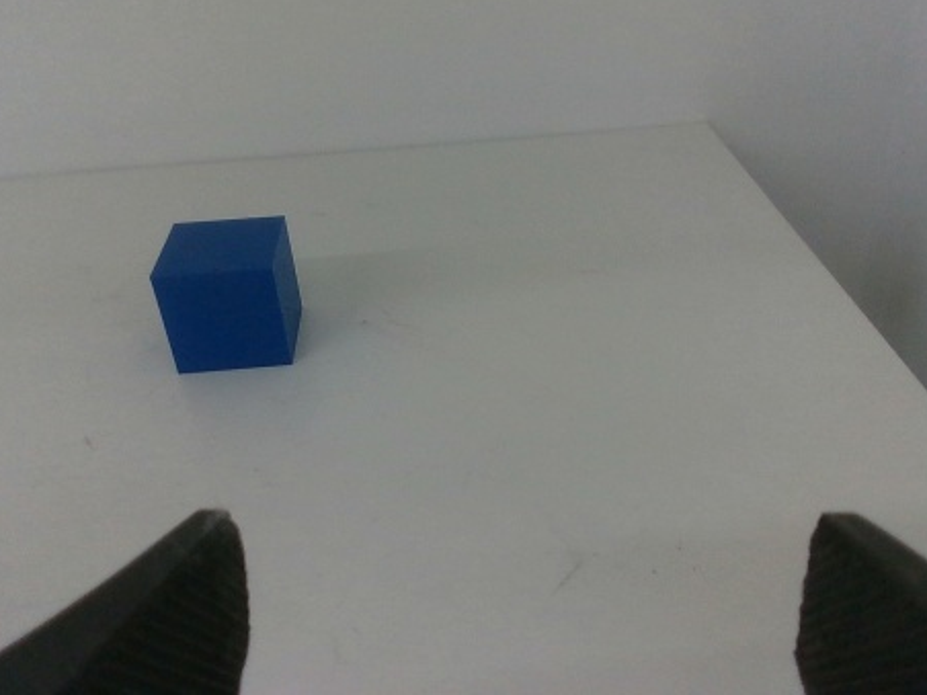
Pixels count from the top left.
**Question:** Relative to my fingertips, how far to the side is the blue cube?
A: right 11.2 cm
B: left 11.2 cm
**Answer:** B

